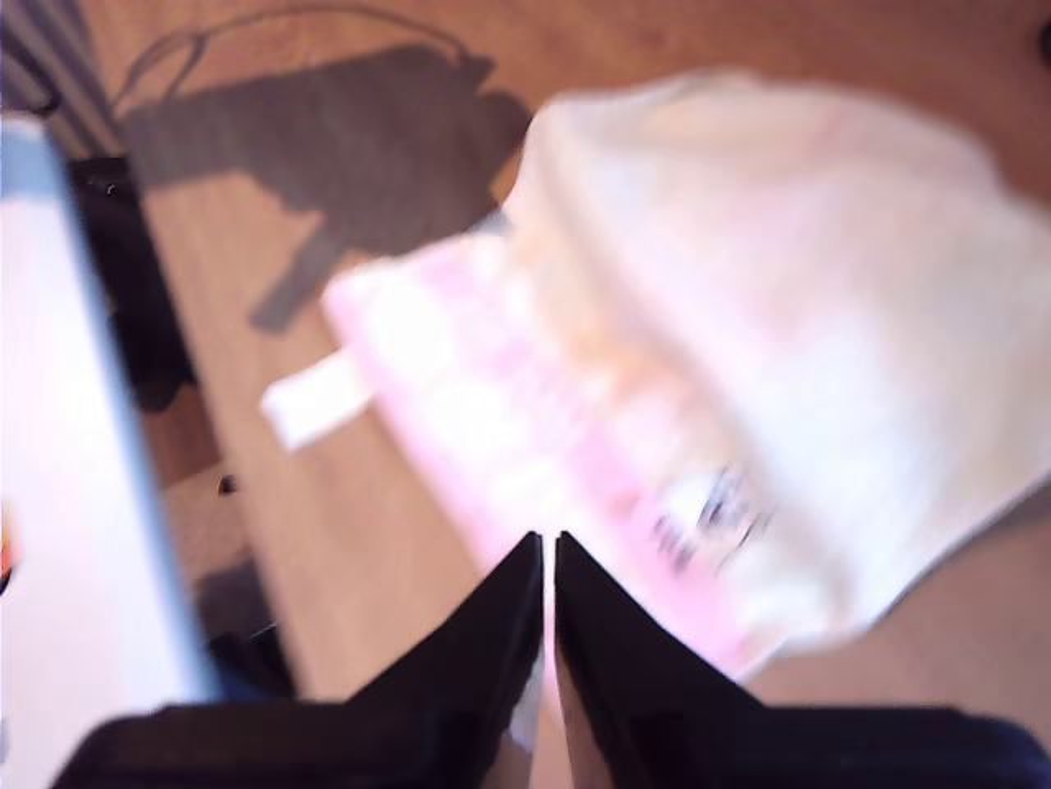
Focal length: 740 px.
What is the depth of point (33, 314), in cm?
33.9
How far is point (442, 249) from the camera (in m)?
0.34
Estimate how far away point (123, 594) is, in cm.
26.7
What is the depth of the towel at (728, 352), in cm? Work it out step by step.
Physical size ≈ 22.7 cm
Edge pixels: (503, 224), (1004, 510)
Size in the image = √((1004 − 503)² + (510 − 224)²) = 577 px
Distance from the camera = focal length × physical size ÷ size in the image = 740 × 22.7 ÷ 577 = 29.1 cm
